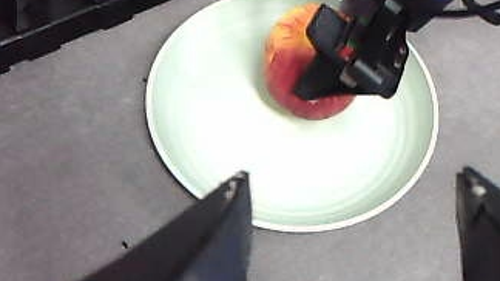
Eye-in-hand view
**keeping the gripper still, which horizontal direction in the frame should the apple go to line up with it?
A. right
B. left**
A

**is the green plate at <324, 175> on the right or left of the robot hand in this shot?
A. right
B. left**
B

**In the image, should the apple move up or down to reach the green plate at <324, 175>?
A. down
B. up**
A

